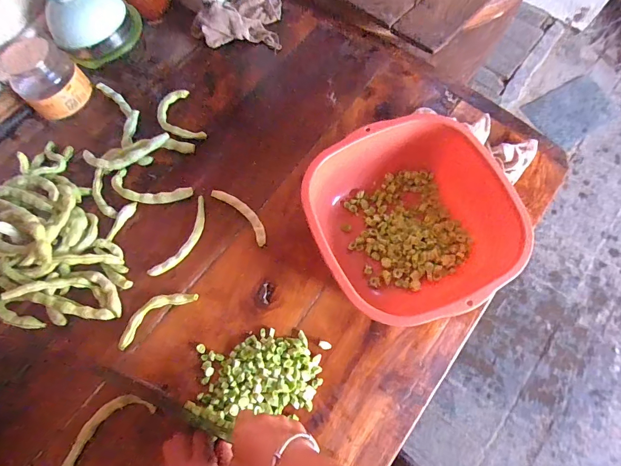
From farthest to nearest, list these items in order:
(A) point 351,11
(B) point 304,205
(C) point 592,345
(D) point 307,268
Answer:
(C) point 592,345 → (A) point 351,11 → (D) point 307,268 → (B) point 304,205

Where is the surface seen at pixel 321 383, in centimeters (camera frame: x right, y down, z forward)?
(1.4, 20.4, 50.9)

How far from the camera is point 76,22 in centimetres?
61.4

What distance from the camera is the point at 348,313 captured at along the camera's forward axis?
0.55 meters

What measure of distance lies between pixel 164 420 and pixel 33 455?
0.18m

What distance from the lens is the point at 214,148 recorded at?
62.8 cm

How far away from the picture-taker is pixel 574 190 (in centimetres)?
141.5

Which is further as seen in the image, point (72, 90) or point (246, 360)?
point (72, 90)

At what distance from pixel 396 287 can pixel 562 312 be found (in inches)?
40.55

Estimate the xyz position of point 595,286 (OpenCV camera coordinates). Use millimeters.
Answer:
(991, 186, 1300)

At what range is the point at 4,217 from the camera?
0.55 meters

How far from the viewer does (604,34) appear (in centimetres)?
164.9

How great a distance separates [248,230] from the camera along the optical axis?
1.881ft

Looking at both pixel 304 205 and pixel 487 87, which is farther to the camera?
pixel 487 87

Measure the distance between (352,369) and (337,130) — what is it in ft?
1.27

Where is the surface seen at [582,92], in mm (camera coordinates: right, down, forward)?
(1148, -593, 1582)

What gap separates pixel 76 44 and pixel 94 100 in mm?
107

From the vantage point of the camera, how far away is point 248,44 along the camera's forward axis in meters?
0.71

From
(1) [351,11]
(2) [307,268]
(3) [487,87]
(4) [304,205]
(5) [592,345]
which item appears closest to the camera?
(4) [304,205]

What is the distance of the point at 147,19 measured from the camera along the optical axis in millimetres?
705

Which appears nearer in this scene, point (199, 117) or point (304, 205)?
point (304, 205)

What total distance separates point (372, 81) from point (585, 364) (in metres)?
1.18

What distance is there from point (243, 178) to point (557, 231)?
4.103 feet
